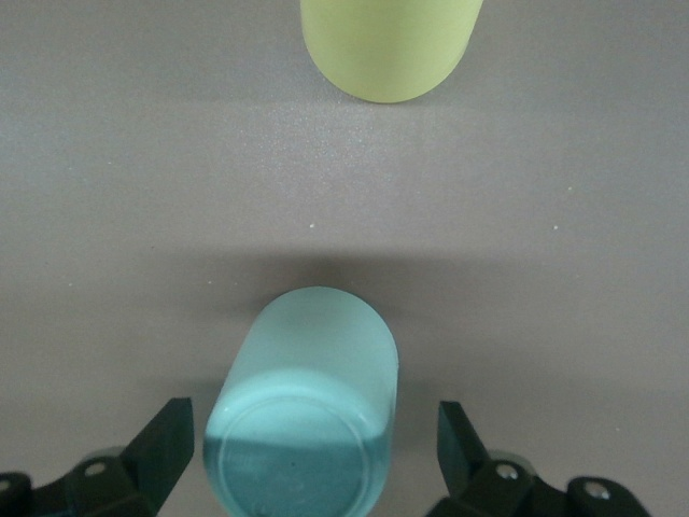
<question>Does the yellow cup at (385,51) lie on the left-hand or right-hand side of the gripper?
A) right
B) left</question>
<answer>A</answer>
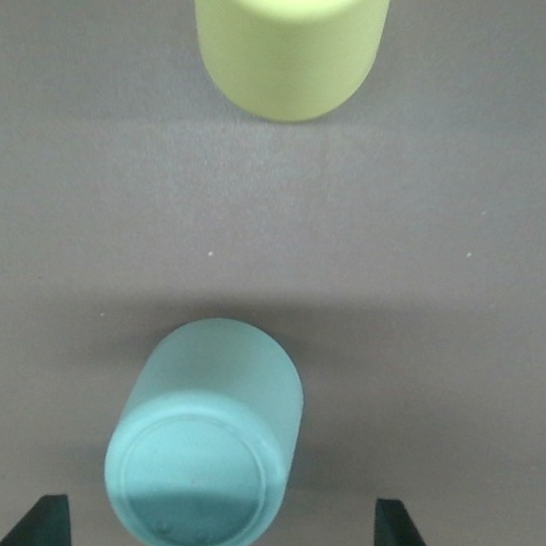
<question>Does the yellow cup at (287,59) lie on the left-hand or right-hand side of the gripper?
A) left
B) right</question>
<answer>B</answer>
